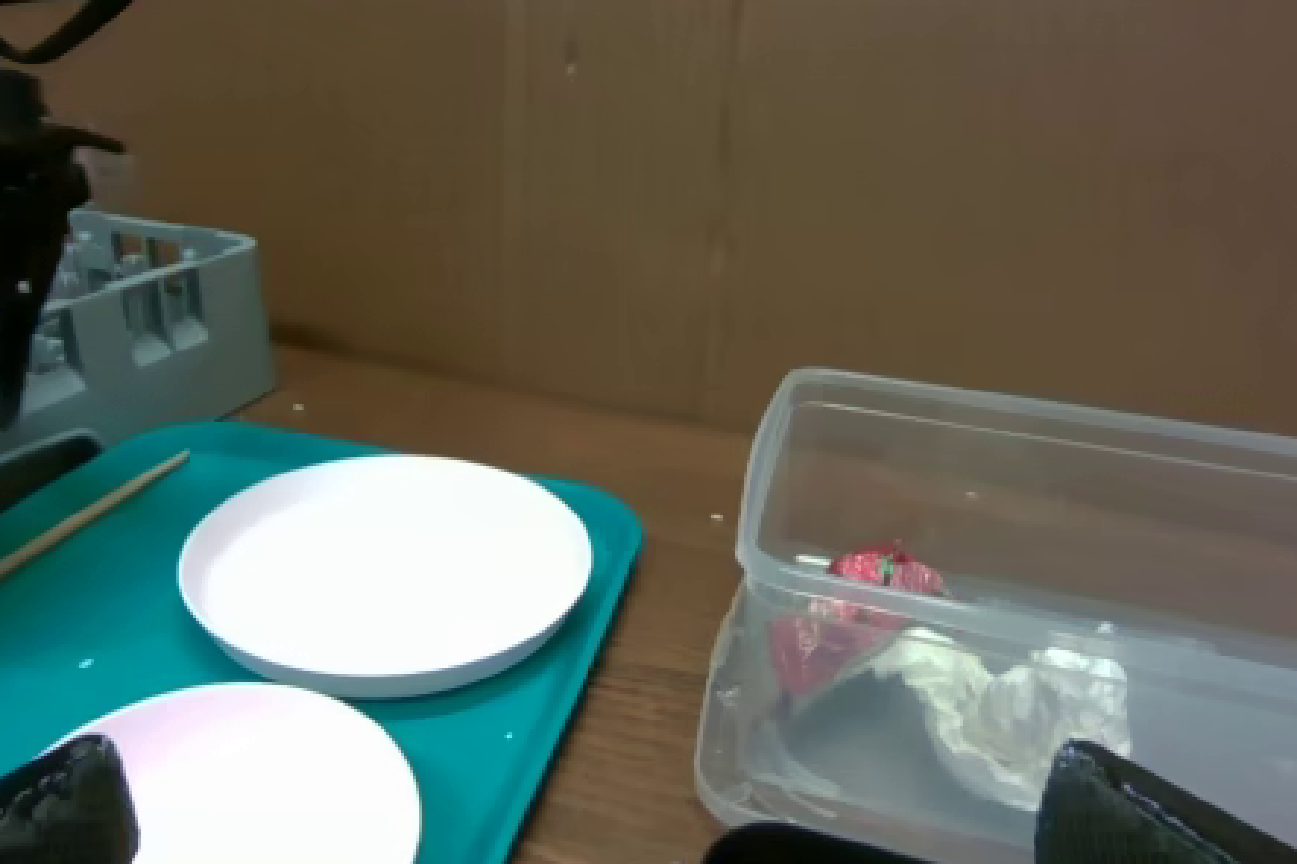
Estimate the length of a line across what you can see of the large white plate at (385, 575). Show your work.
Actual size ≈ 18.0 cm
Edges: (180, 576), (589, 576)
Size in the image = 589 − 180 = 409 px
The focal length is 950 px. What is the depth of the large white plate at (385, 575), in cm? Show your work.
Depth = focal length × actual size ÷ size in the image = 950 × 18.0 ÷ 409 = 41.8 cm
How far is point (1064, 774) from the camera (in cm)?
9.0
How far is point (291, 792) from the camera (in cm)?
29.7
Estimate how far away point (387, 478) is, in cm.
49.9
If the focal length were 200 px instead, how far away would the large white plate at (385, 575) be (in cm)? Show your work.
Depth = focal length × actual size ÷ size in the image = 200 × 18.0 ÷ 409 = 8.8 cm
